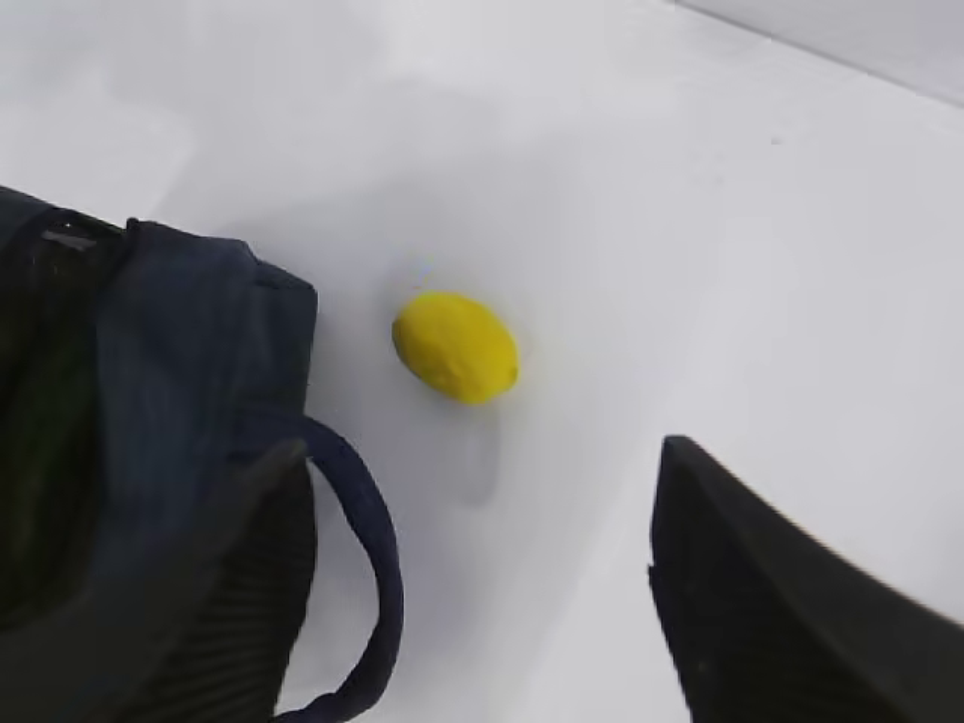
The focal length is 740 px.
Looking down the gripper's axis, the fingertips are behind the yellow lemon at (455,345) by 25.3 centimeters.
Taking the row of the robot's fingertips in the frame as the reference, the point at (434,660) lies below it.
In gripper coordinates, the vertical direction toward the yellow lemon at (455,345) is down.
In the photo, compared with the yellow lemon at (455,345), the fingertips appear lower.
